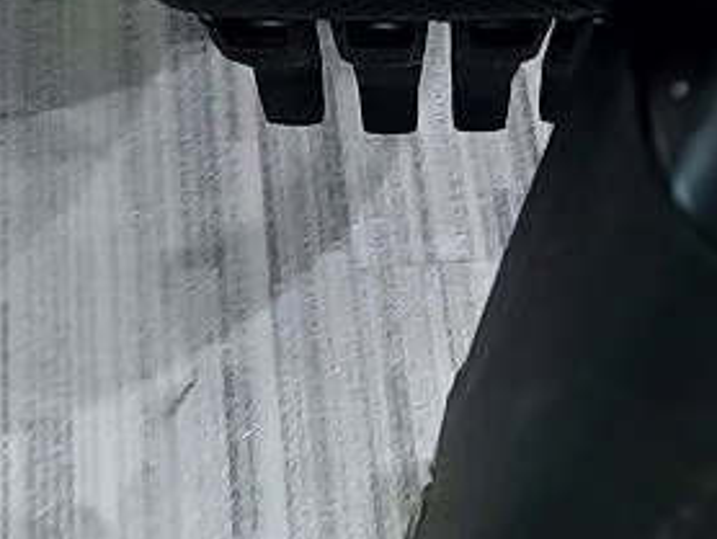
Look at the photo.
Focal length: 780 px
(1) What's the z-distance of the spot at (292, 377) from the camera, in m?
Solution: The distance from the camera to the spot at (292, 377) is 0.637 m.
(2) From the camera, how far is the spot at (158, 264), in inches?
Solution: Seen from the camera, the spot at (158, 264) lies at a depth of 25.5 in.
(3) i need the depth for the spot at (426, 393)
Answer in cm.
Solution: The spot at (426, 393) lies at roughly 64.1 cm from the camera.
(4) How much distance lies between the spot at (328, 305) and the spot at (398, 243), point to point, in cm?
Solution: The 3D distance between the spot at (328, 305) and the spot at (398, 243) comes to 7.8 cm.
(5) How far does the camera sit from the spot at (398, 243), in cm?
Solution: The distance from the camera to the spot at (398, 243) is 66.4 cm.
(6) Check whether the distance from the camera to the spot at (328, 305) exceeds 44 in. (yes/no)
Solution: no
